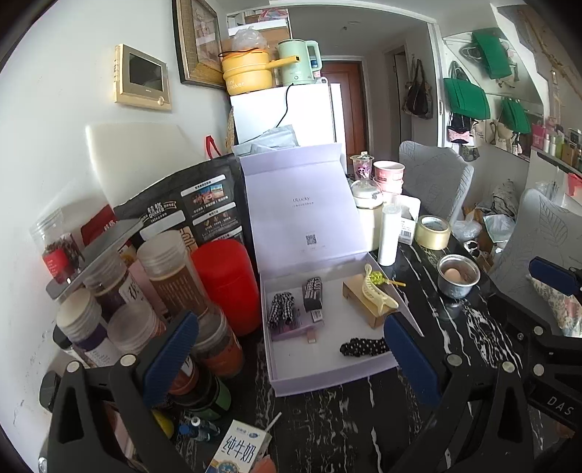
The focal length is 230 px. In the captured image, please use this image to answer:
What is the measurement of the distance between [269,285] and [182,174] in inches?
10.43

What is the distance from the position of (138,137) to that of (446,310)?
2.384 feet

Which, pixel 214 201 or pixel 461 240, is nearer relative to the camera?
pixel 214 201

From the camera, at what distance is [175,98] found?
21.20 inches

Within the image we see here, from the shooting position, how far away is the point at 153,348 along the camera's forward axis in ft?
0.226

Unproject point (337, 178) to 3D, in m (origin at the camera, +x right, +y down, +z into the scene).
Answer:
(0.102, -0.129, 0.482)

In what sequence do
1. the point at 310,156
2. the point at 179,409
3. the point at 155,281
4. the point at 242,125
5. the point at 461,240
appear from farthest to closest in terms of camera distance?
the point at 461,240 → the point at 242,125 → the point at 310,156 → the point at 179,409 → the point at 155,281

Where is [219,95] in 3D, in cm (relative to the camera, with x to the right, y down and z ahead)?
(-35.7, -71.8, 93.7)

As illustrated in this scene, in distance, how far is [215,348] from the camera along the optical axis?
25.5cm

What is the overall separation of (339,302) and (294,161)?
0.309m

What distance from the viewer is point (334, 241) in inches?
17.22

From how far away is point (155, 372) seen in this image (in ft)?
0.199

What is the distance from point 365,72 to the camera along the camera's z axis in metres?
2.792

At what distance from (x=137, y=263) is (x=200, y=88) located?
777 mm

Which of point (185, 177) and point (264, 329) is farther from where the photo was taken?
point (185, 177)

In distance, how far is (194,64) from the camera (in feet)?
1.798

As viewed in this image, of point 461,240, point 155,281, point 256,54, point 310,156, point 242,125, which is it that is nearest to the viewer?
point 155,281

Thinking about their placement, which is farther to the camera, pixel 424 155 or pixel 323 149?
pixel 424 155

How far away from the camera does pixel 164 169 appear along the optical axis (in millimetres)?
468

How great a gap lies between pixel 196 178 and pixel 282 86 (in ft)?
2.708

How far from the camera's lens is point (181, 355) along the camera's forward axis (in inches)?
3.22

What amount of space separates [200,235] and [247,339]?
0.655 feet

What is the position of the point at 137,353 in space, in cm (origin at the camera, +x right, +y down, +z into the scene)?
(-14.2, 10.6, 15.1)
